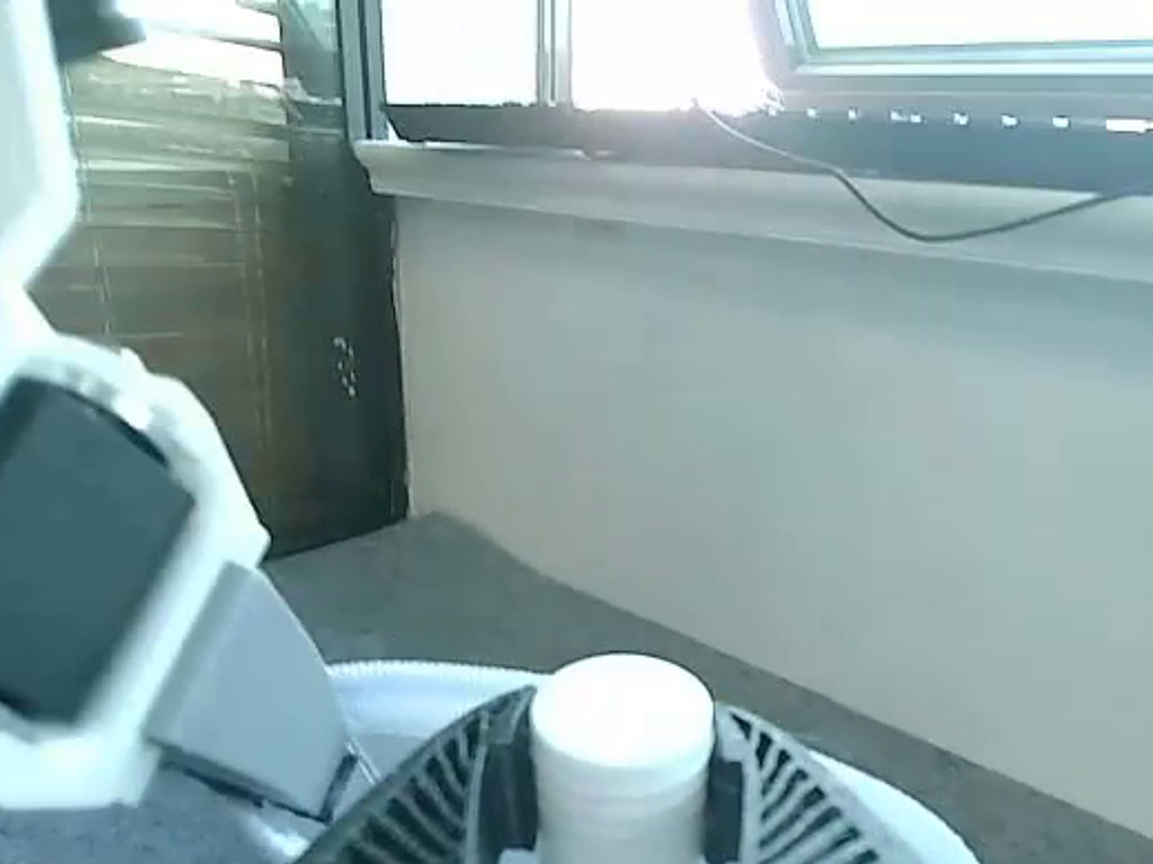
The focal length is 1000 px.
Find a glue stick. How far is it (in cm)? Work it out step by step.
Pixel: (623, 722)
Opposite edges: (540, 860), (698, 860)
Apparent span = 698 - 540 = 158 px
Real span: about 1.9 cm
Depth = focal length * real span / apparent span = 1000 * 1.9 / 158 = 12.0 cm
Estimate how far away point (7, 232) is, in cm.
10.7
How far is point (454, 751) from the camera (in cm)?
11.3
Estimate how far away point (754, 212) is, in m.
0.473
